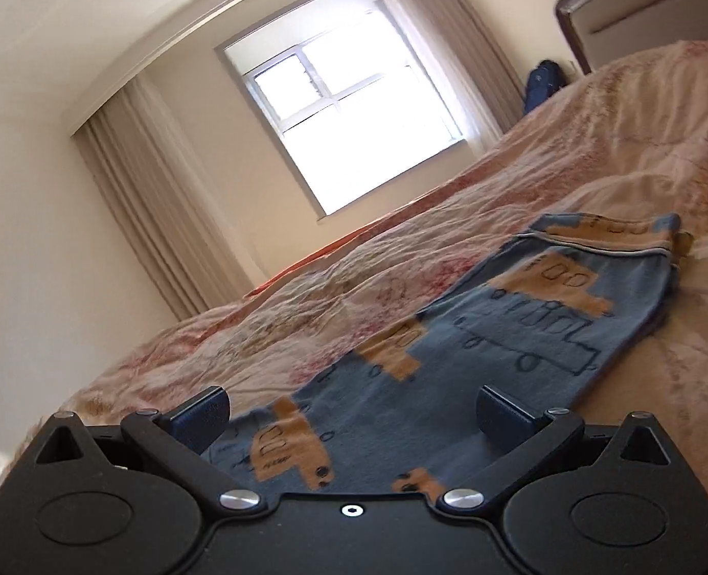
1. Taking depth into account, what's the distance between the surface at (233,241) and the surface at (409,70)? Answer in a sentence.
My estimate is 2.30 metres.
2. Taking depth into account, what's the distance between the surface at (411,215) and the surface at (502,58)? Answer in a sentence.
My estimate is 2.63 metres.
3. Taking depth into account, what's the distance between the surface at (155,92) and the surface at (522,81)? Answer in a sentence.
My estimate is 2.87 metres.
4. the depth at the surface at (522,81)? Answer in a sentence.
I'd estimate 2.41 metres.
